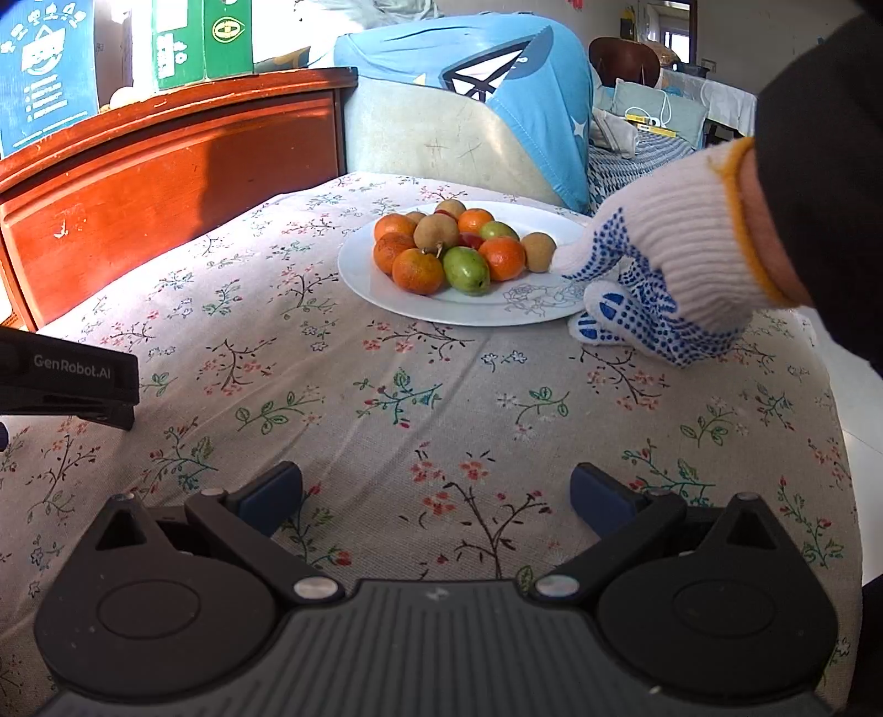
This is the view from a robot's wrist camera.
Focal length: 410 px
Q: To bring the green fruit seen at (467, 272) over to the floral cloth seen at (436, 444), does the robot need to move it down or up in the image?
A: down
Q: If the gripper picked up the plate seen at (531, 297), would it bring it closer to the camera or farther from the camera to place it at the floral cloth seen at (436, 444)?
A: closer
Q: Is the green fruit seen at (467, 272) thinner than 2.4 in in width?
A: yep
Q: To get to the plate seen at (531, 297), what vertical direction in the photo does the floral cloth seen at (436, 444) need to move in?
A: up
